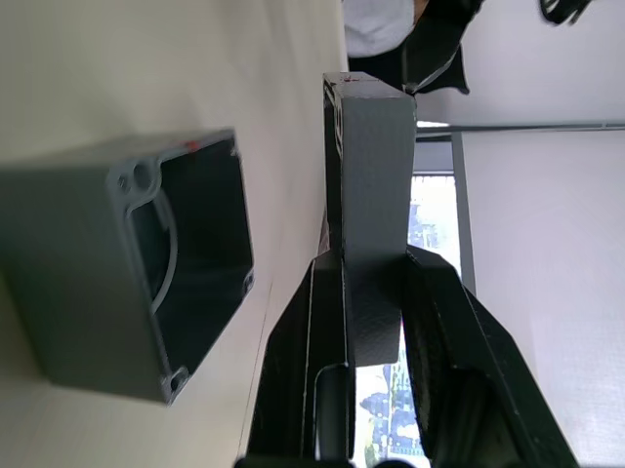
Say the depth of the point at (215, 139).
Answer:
13.9 centimeters
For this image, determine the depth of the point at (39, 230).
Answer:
9.7 centimeters
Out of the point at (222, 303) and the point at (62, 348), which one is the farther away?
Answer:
the point at (222, 303)
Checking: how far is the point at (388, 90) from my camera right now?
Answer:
8.4 centimeters
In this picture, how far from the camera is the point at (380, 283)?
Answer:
9.2 centimeters
